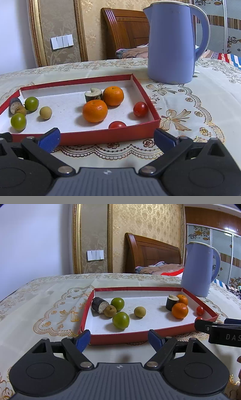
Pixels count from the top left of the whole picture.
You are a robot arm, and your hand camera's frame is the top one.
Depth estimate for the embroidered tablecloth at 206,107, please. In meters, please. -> 0.266
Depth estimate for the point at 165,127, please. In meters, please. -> 0.229
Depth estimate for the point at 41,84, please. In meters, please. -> 0.335
